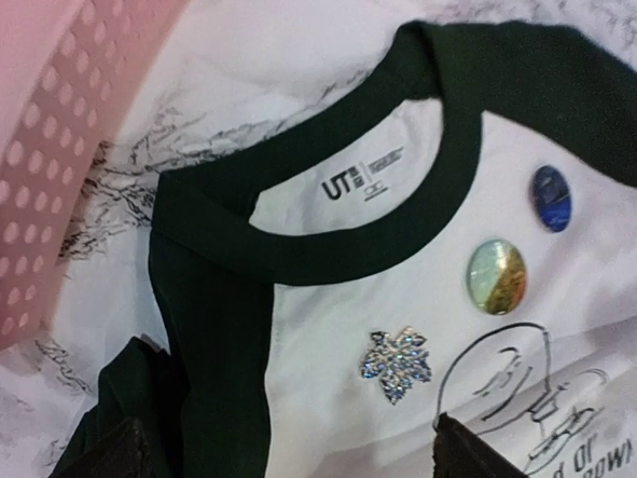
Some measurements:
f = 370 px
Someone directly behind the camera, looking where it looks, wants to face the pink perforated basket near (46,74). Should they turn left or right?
left
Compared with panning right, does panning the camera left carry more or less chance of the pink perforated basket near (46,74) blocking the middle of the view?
more
